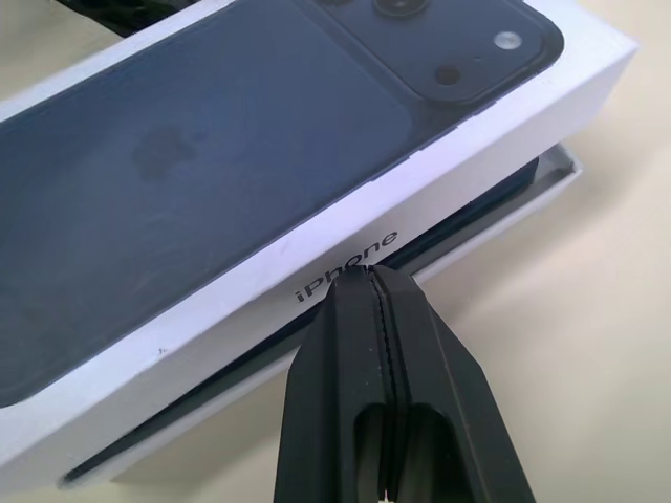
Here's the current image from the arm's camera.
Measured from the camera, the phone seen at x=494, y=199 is 11.8 centimetres away.
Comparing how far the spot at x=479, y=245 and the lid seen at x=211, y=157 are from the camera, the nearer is the lid seen at x=211, y=157.
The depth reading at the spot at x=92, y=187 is 9.9 centimetres.
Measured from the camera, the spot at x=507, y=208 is 11.9 centimetres away.
